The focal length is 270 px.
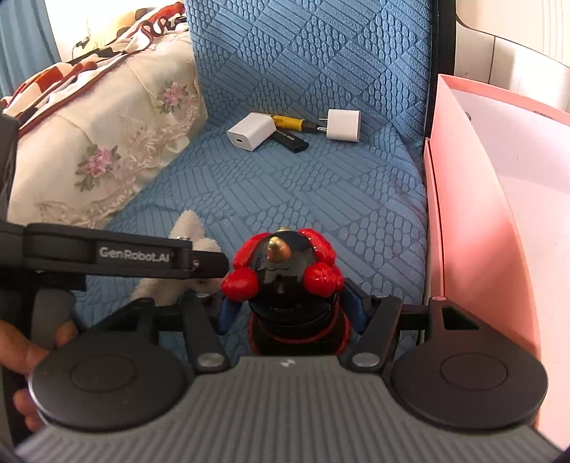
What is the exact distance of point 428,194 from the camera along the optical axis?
0.829 ft

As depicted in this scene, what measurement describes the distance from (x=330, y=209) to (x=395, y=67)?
0.652ft

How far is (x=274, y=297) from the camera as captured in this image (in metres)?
0.102

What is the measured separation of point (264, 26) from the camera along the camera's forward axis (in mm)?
275

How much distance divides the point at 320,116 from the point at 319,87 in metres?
0.050

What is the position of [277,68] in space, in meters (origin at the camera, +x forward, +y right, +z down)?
(0.321, -0.018, -0.219)

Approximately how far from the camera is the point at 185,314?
80 millimetres

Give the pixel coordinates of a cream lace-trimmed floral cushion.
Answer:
(96, 153)

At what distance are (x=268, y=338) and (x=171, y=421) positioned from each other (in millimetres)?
86

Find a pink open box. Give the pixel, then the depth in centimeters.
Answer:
(499, 214), 9.6 centimeters

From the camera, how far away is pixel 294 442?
0.115 ft

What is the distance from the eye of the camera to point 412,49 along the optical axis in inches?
9.40

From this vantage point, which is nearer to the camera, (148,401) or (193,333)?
(148,401)

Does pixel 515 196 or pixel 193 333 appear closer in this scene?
pixel 193 333

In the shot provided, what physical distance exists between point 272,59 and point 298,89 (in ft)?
0.189

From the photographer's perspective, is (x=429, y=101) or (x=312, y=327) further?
(x=429, y=101)

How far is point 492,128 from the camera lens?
220 mm

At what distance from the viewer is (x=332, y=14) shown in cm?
23.9

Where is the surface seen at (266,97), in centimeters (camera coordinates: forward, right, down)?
(36.3, -3.6, -19.4)
